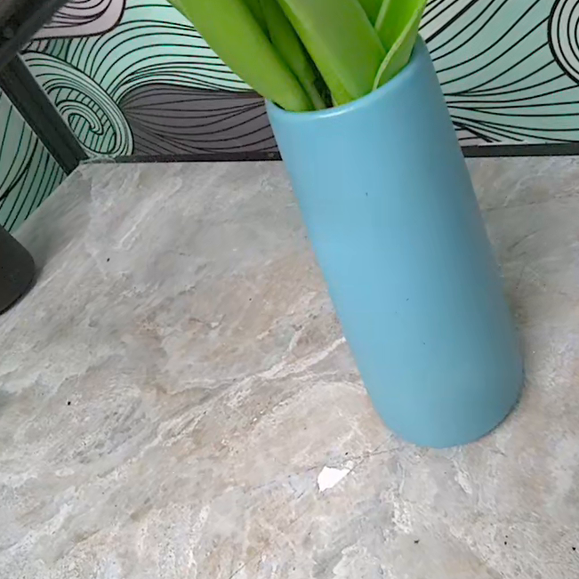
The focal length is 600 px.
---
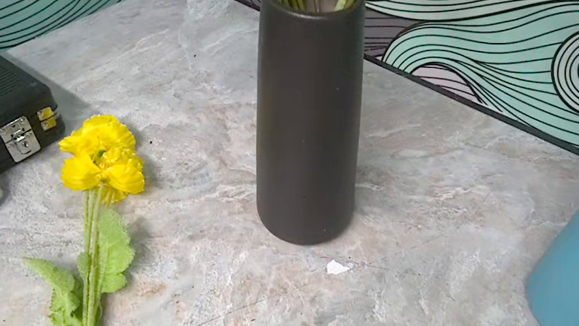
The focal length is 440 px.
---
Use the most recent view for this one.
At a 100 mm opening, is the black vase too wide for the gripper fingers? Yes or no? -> No.
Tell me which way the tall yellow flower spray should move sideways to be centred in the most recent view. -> Right.
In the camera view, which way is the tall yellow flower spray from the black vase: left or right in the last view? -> Left.
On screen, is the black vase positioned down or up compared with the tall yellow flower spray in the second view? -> Up.
